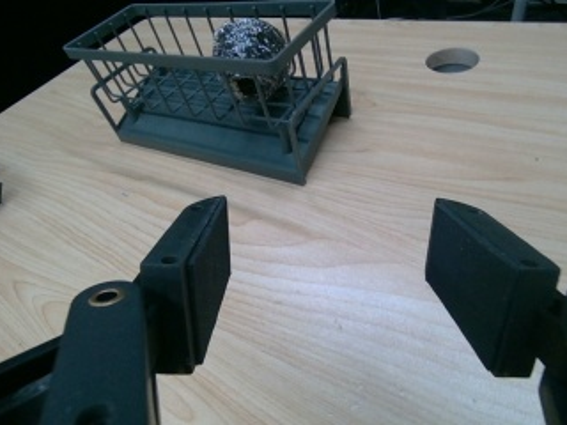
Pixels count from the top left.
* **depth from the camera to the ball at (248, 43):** 0.277 meters
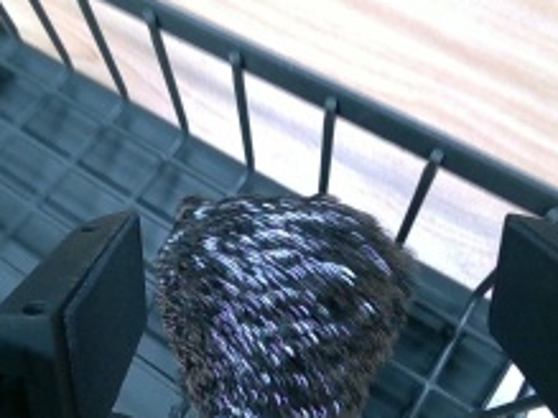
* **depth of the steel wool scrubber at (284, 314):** 0.108 meters
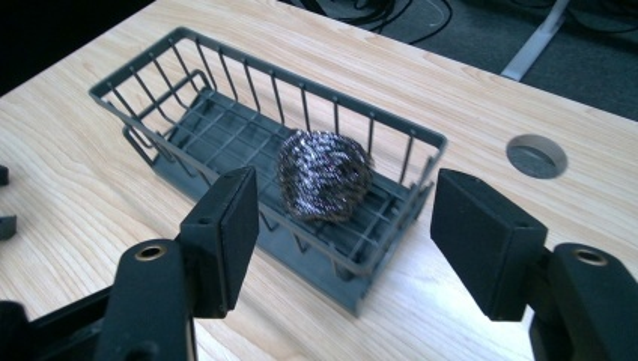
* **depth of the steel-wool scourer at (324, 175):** 0.181 meters
